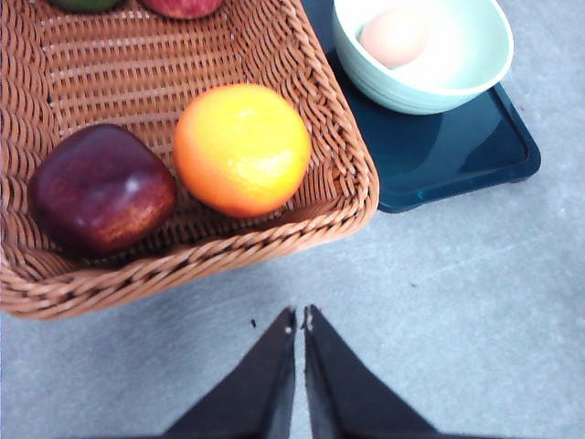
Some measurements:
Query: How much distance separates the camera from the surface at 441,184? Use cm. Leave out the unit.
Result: 31.7
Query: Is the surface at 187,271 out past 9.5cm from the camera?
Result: yes
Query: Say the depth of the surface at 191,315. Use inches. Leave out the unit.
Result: 9.6
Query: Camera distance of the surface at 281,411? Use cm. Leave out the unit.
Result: 8.9
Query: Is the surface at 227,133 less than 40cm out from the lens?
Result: yes
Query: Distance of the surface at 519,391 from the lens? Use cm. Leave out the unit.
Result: 27.3
